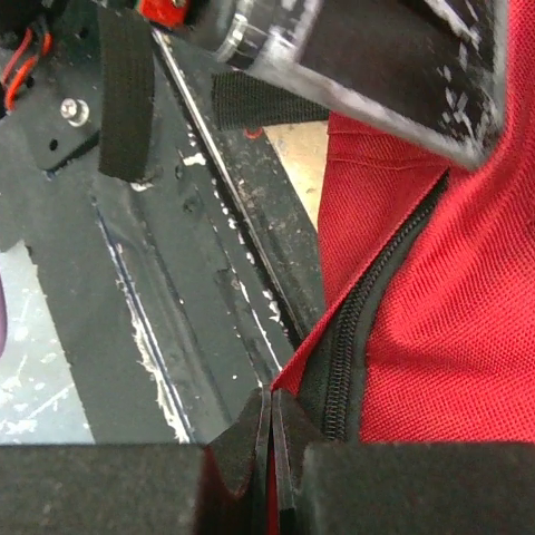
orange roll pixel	Orange roll not visible
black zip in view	Yep
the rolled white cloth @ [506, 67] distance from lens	Not in view
